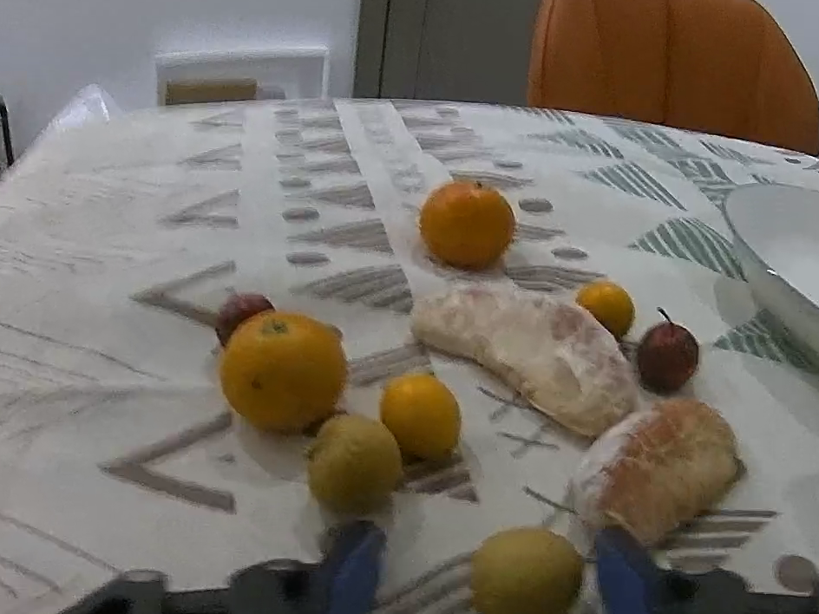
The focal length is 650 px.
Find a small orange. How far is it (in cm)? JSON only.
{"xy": [421, 414], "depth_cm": 19.0}
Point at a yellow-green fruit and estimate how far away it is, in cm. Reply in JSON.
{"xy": [524, 578], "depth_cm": 14.8}
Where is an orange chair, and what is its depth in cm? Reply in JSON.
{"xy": [672, 41], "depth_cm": 77.4}
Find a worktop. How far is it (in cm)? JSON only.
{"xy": [22, 346], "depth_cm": 20.1}
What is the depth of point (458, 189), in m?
0.278
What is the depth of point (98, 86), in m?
1.330
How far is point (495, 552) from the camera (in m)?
0.152
